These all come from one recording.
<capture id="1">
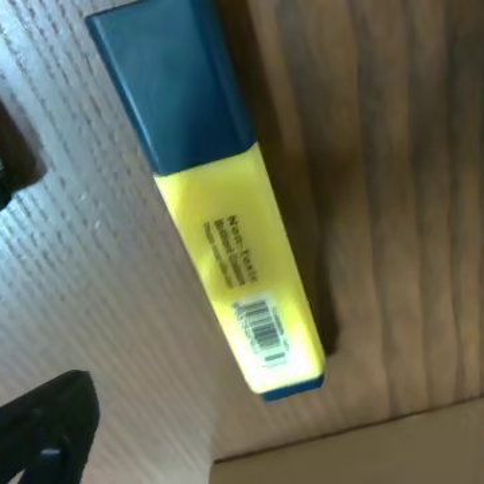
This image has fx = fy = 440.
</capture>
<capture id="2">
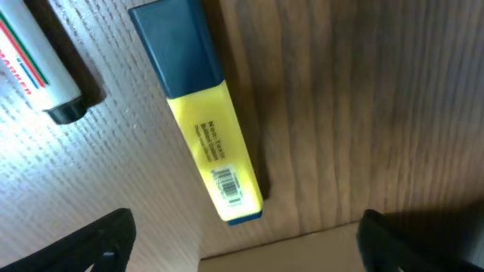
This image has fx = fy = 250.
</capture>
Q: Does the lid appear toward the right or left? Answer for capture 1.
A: left
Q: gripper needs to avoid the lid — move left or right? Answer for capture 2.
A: right
